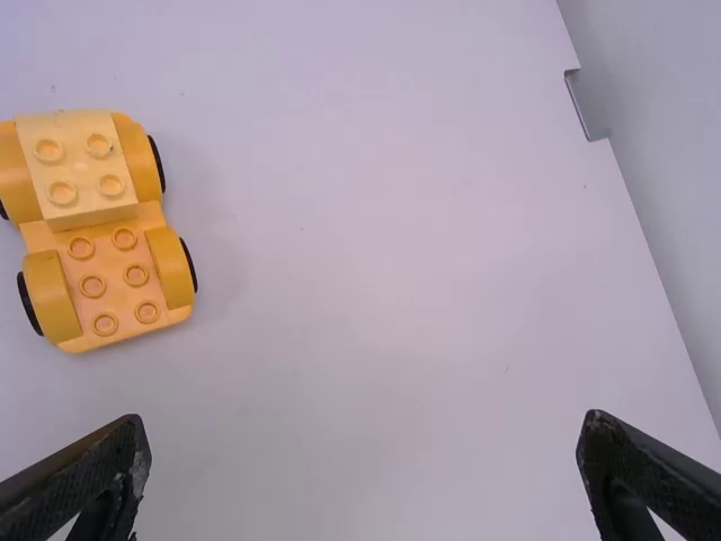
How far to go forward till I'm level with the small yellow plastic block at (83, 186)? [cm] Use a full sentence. The forward distance from the fingertips along the gripper's pointing direction to the small yellow plastic block at (83, 186) is 8.9 cm.
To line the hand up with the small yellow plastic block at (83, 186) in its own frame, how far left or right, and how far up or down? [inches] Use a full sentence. Move the gripper 4.1 in to the left and 1.3 in up.
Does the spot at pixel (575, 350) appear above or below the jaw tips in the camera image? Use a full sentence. In the camera image, the spot at pixel (575, 350) is above the jaw tips.
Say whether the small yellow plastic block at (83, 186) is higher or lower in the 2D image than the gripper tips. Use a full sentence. The small yellow plastic block at (83, 186) is higher in the 2D image.
